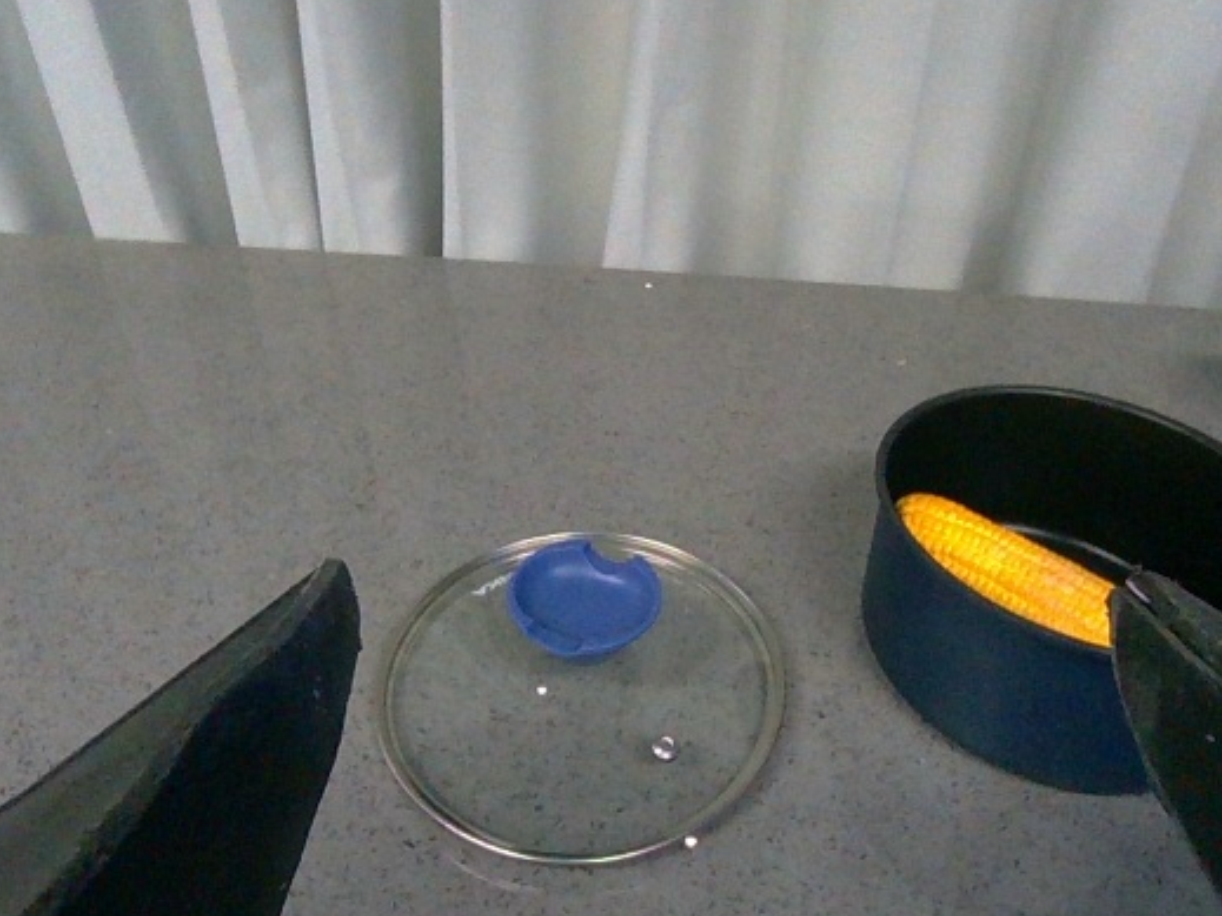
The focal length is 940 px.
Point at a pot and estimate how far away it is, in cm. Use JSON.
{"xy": [1114, 483], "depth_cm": 44.5}
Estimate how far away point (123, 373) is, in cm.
60.7
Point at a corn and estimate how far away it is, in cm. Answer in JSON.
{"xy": [1013, 571], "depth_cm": 38.4}
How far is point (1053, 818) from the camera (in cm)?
34.7
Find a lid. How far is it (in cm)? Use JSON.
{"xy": [596, 742], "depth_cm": 37.0}
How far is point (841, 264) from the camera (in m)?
0.73
